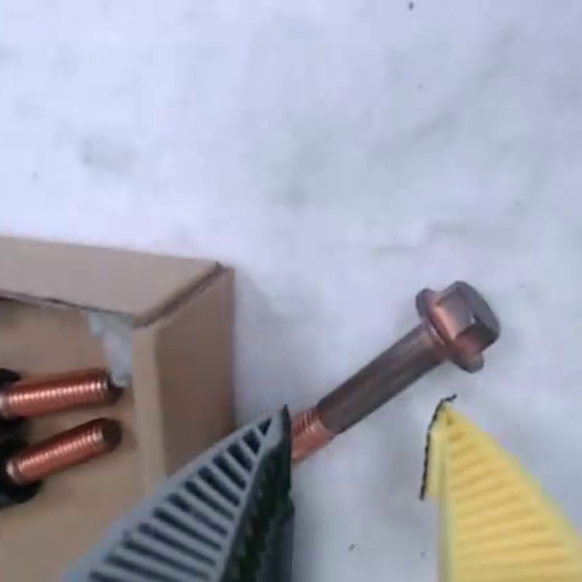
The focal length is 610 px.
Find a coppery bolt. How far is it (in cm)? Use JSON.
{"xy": [458, 326], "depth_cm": 14.8}
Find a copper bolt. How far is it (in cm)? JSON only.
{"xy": [93, 438], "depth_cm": 16.4}
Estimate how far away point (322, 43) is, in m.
0.13
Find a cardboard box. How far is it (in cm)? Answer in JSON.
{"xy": [7, 566], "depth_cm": 19.0}
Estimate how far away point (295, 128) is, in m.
0.14
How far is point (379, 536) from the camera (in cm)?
18.6
